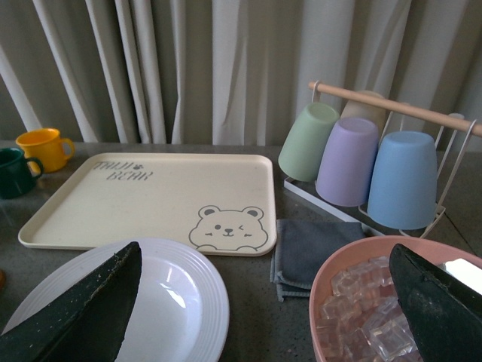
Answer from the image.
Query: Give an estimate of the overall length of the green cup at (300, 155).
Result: 12.1 cm
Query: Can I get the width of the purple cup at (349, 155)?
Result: 6.7 cm
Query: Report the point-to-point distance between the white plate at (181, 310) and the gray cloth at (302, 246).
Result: 17.5 cm
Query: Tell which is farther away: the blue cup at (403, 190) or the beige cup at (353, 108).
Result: the beige cup
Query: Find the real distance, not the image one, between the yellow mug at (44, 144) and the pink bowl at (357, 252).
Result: 58.2 cm
